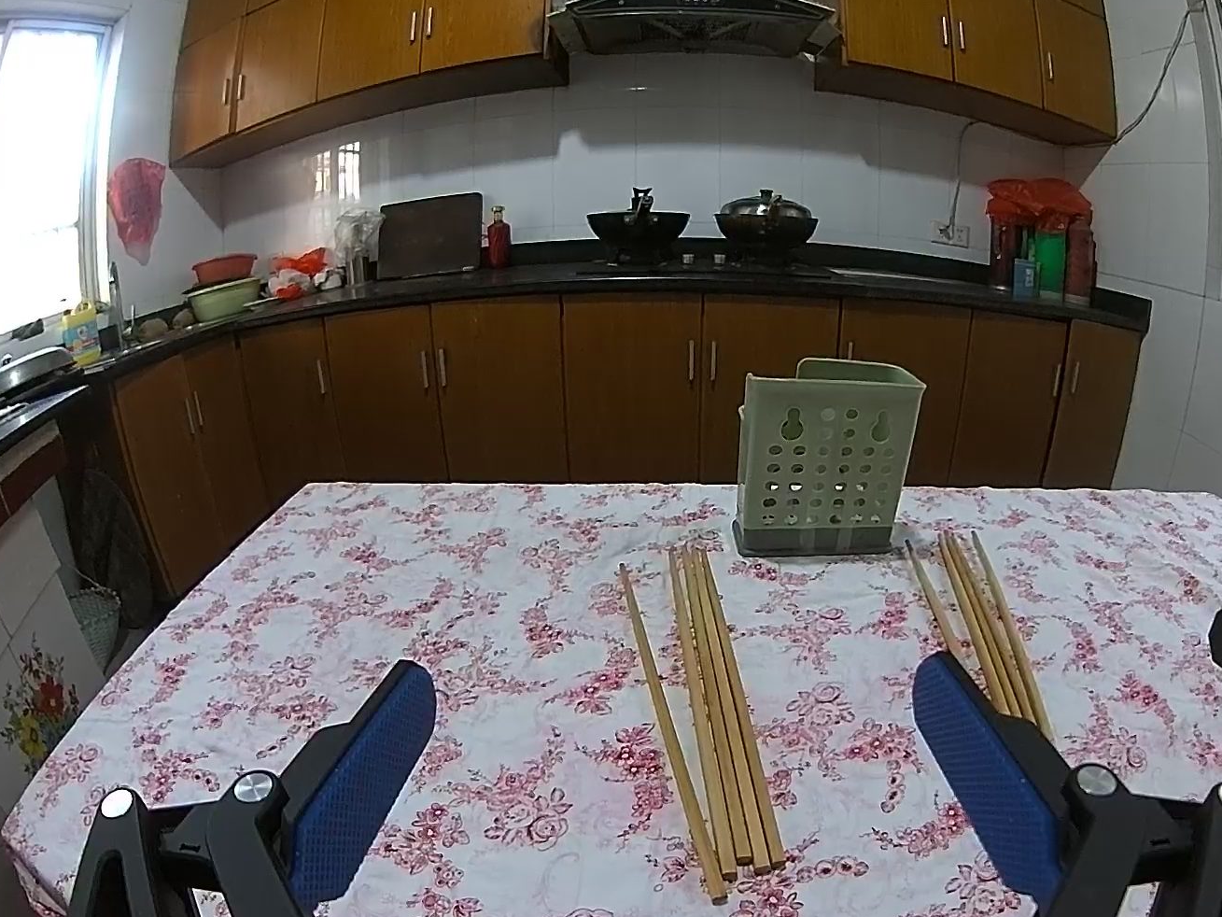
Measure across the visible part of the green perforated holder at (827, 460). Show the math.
Actual span ≈ 15.8 cm
Opposite edges: (822, 554), (835, 359)
Span in pixels = √((835 - 822)² + (554 - 359)²) = 195 px
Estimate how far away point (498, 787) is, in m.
0.246
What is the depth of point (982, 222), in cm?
185.4
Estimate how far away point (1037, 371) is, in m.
1.540
